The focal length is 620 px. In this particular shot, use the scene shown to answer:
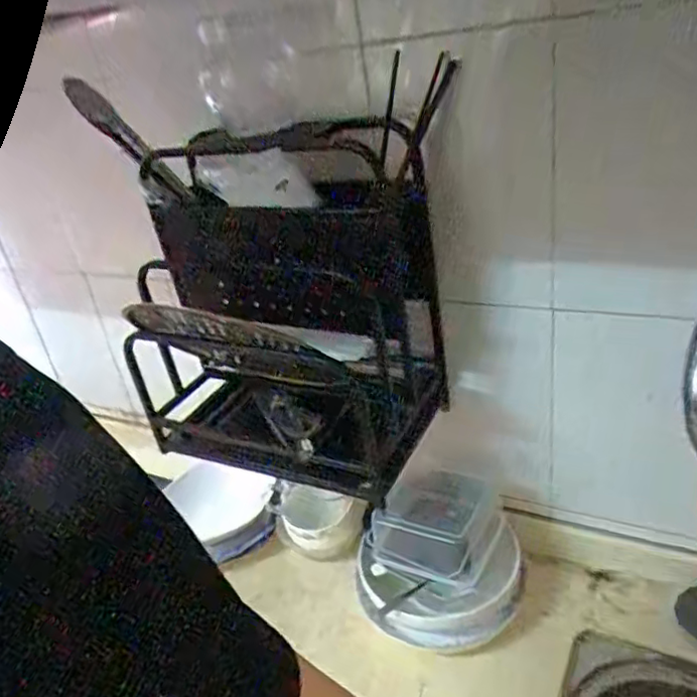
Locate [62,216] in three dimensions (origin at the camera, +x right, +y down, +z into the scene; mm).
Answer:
(-472, -219, 1029)

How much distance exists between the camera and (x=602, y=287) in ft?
2.15

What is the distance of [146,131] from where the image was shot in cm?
73.6

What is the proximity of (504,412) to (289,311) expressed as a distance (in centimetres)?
31.7

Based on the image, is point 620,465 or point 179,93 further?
point 620,465

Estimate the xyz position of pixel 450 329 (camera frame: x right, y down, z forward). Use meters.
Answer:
(0.133, -0.024, 0.806)

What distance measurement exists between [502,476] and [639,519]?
0.591ft

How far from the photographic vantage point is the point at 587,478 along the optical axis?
2.710 feet

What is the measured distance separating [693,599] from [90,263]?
1.01 metres

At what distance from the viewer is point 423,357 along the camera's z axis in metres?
0.79

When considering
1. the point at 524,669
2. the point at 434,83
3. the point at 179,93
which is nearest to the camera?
the point at 434,83

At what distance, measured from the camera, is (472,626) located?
753mm

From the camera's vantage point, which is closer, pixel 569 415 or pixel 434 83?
pixel 434 83

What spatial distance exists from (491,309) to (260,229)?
0.29 m

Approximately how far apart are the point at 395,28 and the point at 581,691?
766 millimetres

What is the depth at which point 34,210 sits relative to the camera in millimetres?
1043

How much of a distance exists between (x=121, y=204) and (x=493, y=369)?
0.62 metres

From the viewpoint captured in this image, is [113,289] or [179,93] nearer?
[179,93]

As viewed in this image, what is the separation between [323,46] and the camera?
74.7 centimetres

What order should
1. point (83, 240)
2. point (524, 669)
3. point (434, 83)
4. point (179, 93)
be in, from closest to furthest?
1. point (434, 83)
2. point (179, 93)
3. point (524, 669)
4. point (83, 240)

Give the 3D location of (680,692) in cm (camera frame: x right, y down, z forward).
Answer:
(37.7, 39.1, 70.6)

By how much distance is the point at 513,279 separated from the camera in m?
0.70

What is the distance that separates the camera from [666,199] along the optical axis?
451 millimetres
